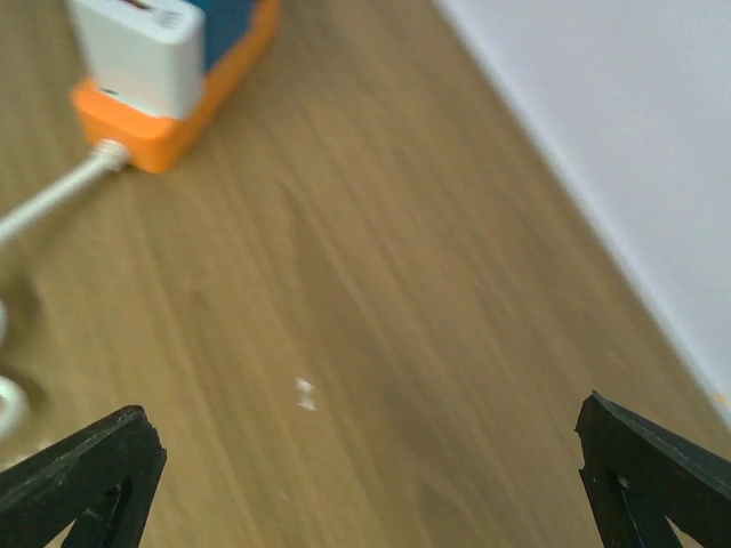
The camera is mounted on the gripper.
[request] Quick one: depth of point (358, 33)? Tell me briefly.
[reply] From where the picture was taken, point (358, 33) is about 13.9 in away.
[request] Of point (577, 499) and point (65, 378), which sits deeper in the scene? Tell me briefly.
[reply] Between point (577, 499) and point (65, 378), the one lying at greater depth is point (577, 499).
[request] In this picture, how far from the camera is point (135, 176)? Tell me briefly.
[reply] Relative to the camera, point (135, 176) sits at a depth of 9.9 in.
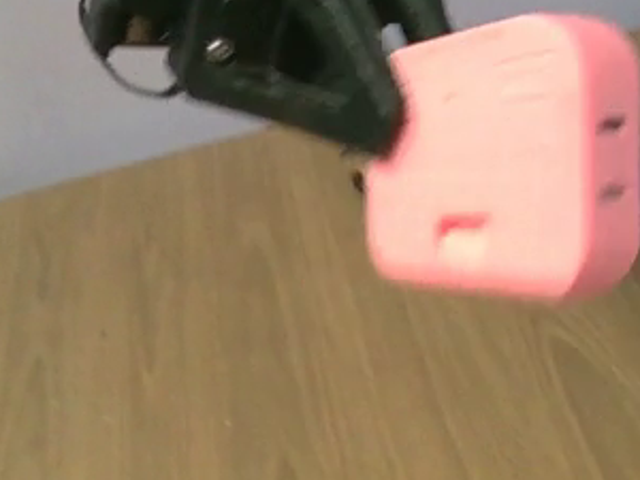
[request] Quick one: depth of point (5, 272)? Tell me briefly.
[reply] From where the picture was taken, point (5, 272) is about 22.3 in away.
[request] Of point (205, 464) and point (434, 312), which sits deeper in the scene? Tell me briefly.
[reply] Between point (205, 464) and point (434, 312), the one lying at greater depth is point (434, 312).
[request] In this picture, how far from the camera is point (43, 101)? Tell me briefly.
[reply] Relative to the camera, point (43, 101) sits at a depth of 26.6 in.
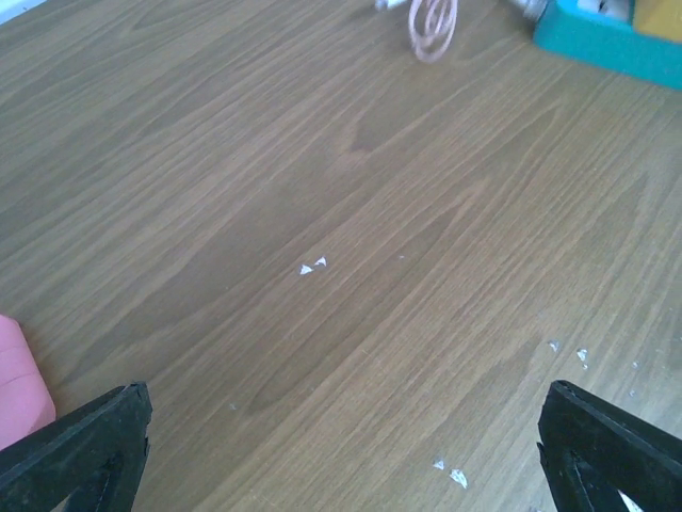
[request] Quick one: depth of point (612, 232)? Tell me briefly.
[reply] From where the picture was taken, point (612, 232) is about 9.7 in away.
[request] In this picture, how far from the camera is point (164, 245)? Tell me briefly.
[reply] Relative to the camera, point (164, 245) sits at a depth of 8.7 in.
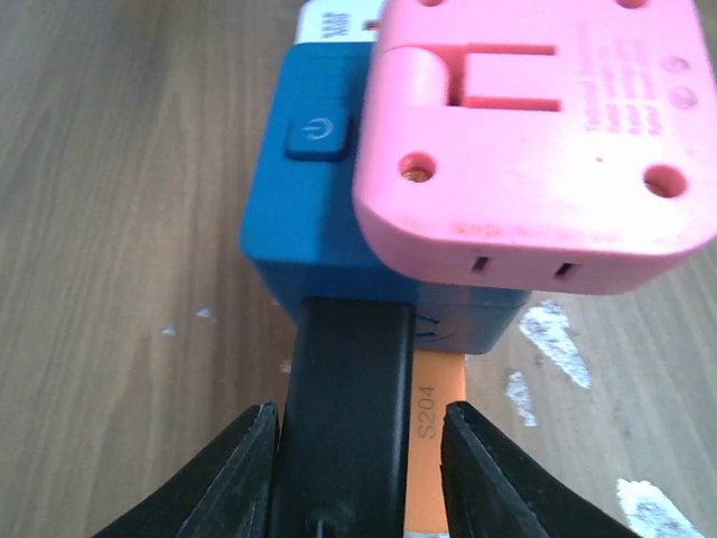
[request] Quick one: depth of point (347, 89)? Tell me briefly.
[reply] From where the picture was taken, point (347, 89) is about 3.7 in away.
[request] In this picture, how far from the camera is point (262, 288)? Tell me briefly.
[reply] Relative to the camera, point (262, 288) sits at a depth of 7.1 in.
